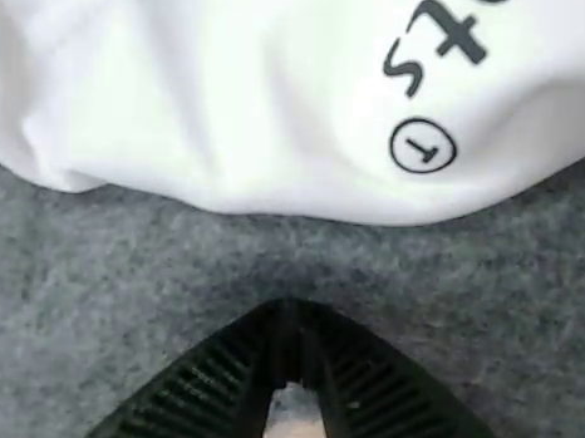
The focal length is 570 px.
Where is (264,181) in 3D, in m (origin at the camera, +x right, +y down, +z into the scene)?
(-0.006, -0.008, 0.122)

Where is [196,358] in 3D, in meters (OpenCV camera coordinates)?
(-0.017, 0.025, 0.106)

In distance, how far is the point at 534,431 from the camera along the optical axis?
0.119 meters

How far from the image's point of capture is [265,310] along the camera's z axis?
0.396 ft

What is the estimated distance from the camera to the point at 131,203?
0.467 feet

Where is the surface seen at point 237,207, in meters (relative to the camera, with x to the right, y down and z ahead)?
(-0.012, -0.002, 0.127)

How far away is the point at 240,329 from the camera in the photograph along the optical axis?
0.377 feet

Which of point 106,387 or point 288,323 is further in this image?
point 106,387

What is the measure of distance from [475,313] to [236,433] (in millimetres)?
59

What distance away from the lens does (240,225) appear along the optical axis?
0.136 metres

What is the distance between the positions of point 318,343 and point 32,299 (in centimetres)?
7.8

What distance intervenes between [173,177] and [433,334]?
0.067 meters

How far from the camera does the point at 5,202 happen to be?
150 millimetres

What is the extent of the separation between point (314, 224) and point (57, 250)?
0.065 meters

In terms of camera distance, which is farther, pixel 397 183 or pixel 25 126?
pixel 25 126

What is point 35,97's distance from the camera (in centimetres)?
13.4

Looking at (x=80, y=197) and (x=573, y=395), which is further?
(x=80, y=197)

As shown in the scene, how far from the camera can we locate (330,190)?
118 mm

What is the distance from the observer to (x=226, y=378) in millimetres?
101

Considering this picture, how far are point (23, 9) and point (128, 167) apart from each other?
0.044m

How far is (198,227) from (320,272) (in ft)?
0.103
